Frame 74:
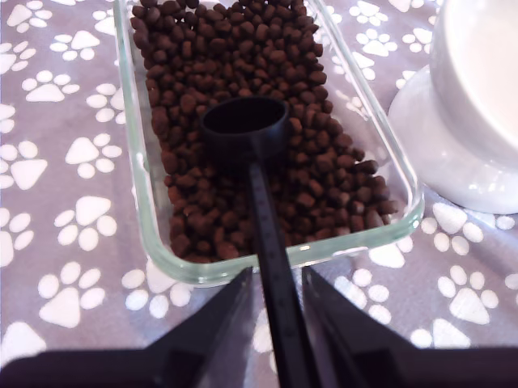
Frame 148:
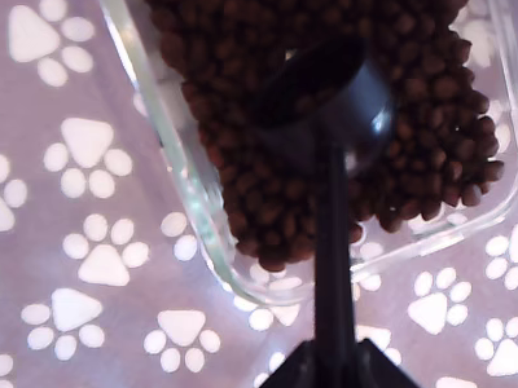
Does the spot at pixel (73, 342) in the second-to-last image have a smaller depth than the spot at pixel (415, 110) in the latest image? Yes.
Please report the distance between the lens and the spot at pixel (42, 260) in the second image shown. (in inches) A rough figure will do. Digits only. 10
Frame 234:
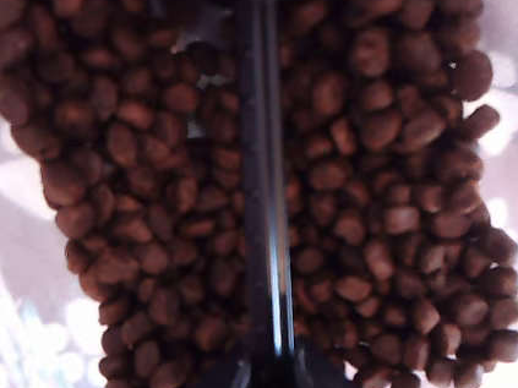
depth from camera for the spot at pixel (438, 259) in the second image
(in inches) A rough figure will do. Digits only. 11
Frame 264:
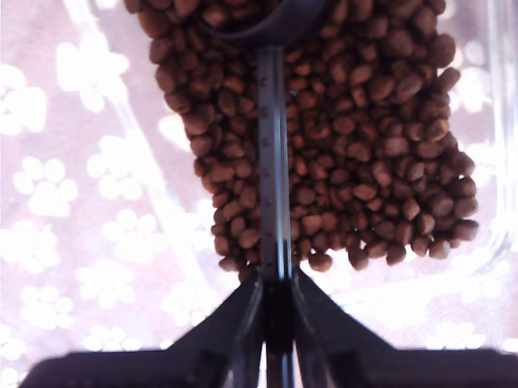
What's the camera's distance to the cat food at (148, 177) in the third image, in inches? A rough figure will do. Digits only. 5
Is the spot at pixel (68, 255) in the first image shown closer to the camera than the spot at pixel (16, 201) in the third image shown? No.
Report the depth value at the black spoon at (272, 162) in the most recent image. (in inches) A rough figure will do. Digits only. 4
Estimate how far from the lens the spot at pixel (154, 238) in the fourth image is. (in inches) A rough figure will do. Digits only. 8
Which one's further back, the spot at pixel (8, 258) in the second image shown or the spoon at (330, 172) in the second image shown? spot at pixel (8, 258) in the second image shown
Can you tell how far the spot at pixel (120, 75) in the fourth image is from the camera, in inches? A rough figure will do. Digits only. 7
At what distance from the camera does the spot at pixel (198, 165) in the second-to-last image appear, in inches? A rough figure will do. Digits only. 5
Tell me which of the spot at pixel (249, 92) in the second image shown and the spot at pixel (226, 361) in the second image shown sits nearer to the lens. spot at pixel (249, 92) in the second image shown
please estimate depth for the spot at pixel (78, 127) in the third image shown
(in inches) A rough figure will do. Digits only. 5
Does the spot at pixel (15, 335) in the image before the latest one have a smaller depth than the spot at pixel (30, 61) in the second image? Yes.
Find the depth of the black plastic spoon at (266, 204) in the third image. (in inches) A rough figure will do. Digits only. 4
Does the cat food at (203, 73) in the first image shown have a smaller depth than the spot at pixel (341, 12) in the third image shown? No.
